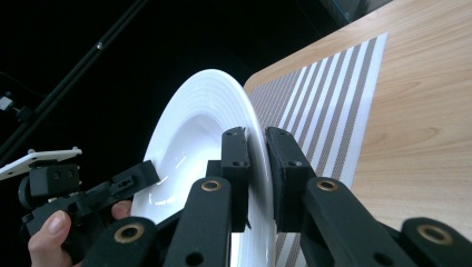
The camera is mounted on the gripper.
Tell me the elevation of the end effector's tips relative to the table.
0.153 meters

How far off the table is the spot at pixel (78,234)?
0.171 meters

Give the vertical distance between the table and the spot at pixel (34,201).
0.217 meters

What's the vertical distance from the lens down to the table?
0.211 meters

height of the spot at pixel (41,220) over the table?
0.203 meters

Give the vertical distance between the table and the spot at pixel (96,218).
0.166 meters

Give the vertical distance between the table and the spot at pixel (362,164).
0.000 meters

